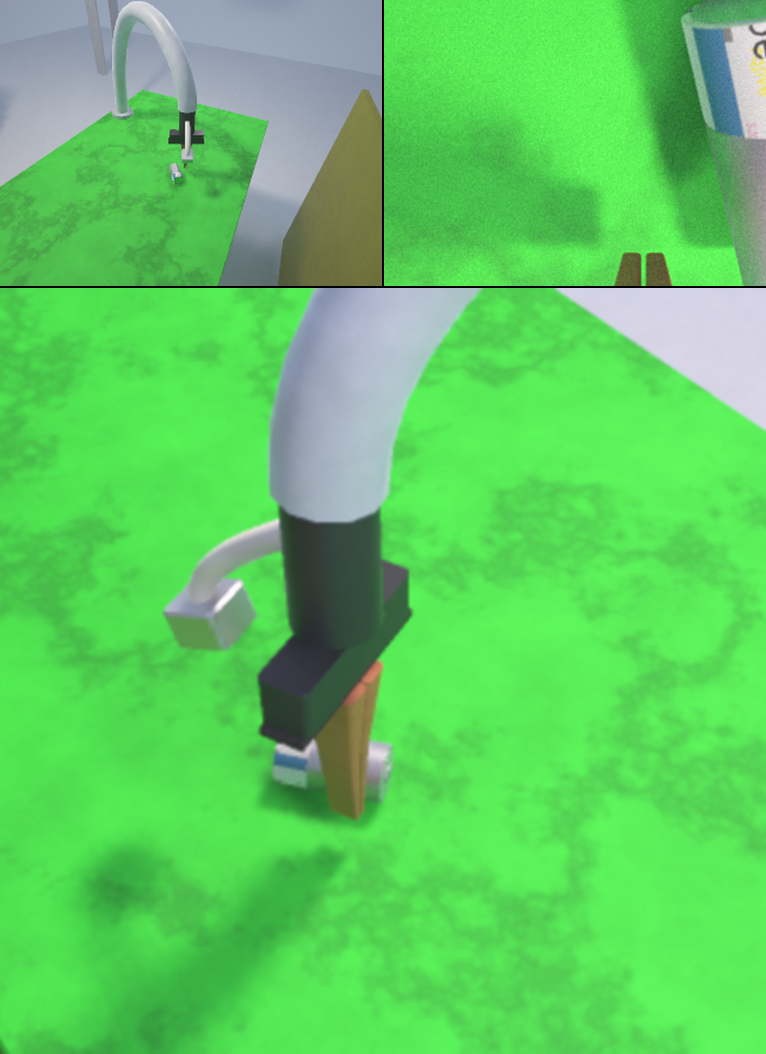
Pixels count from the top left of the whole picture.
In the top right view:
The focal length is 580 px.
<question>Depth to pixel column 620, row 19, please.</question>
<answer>117 mm.</answer>
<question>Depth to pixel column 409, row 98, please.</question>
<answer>130 mm.</answer>
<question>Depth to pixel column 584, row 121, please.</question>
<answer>127 mm.</answer>
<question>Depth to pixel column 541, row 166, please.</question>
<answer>133 mm.</answer>
